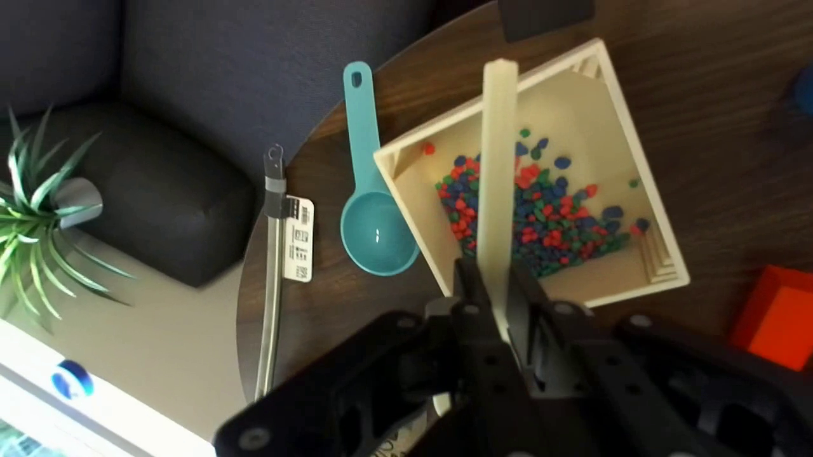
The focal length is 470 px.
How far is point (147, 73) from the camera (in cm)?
117.2
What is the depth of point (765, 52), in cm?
24.5
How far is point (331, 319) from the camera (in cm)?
41.4
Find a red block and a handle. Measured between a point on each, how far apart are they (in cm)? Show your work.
Red block: pixel (772, 332), depth ≈ 27.0 cm
Handle: pixel (359, 96), depth ≈ 31.5 cm
Offset across the image ≈ 28.6 cm
Depth offset = 31.5 - 27.0 = 4.5 cm
Total distance = √(offset across the image² + depth offset²) = √(28.6² + 4.5²) = 29.0 cm
